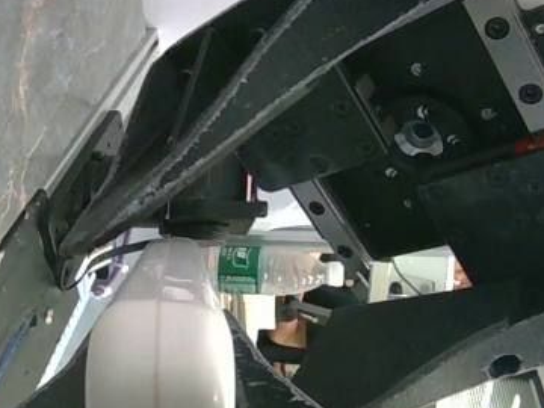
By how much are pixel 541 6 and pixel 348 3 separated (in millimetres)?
52

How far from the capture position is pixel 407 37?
0.193 metres

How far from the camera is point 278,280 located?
902 millimetres

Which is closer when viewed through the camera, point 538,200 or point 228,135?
point 228,135

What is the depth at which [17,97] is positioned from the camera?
42.3 cm

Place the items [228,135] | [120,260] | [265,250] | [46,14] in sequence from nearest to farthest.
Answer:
1. [228,135]
2. [46,14]
3. [120,260]
4. [265,250]

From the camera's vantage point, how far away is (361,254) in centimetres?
23.9

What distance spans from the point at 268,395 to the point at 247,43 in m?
0.122

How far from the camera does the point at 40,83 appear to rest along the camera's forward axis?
46.0 cm

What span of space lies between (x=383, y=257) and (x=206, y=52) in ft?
0.332

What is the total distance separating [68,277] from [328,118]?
1.163ft

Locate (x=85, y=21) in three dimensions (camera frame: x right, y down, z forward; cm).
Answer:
(-16.1, -15.6, 54.9)

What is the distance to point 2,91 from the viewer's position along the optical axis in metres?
0.403

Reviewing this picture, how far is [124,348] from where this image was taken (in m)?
0.076

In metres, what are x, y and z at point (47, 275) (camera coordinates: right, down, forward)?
(-0.168, 0.054, 0.468)

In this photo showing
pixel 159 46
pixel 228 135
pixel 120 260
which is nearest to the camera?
pixel 228 135

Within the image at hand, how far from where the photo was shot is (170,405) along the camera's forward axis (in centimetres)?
7.4

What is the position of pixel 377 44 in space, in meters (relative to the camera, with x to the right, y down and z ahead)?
(0.029, -0.046, 0.198)

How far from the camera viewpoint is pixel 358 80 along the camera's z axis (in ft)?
0.651

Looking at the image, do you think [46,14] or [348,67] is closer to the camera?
[348,67]

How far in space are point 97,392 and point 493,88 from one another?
0.152 meters

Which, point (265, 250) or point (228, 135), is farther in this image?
point (265, 250)

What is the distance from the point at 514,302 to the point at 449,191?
0.037 meters
